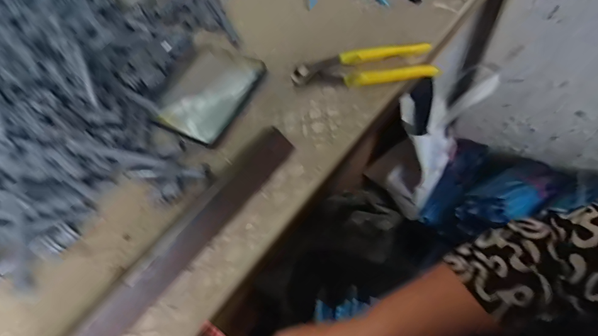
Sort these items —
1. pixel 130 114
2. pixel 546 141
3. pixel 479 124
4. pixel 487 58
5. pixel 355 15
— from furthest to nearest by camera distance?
1. pixel 479 124
2. pixel 546 141
3. pixel 487 58
4. pixel 355 15
5. pixel 130 114

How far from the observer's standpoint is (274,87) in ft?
1.566

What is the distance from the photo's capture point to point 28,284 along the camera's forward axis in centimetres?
38.9

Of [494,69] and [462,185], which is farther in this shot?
[462,185]

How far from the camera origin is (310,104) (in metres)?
0.467

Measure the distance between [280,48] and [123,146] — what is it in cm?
23.1

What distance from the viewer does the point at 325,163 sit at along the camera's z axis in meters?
0.428

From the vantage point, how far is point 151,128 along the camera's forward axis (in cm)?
46.5

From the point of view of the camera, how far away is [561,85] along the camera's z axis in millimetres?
780

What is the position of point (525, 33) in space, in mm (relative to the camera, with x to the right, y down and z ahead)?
(413, -245, 731)

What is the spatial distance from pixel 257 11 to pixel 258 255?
338 millimetres

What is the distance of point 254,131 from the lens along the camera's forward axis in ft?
1.450

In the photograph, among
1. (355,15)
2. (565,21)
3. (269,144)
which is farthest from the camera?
(565,21)

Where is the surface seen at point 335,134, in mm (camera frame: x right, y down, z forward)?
(41, -37, 444)

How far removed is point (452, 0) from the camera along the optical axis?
515 mm

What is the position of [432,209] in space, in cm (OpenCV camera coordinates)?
(32.2, 10.1, 97.2)

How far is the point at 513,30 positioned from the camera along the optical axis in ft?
2.425

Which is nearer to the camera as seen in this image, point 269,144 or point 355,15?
point 269,144

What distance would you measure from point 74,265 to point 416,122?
2.028ft

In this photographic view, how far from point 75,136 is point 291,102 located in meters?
0.232

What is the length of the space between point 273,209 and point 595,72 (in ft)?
2.161

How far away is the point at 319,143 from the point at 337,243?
1.910ft

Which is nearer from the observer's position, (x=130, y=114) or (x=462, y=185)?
(x=130, y=114)
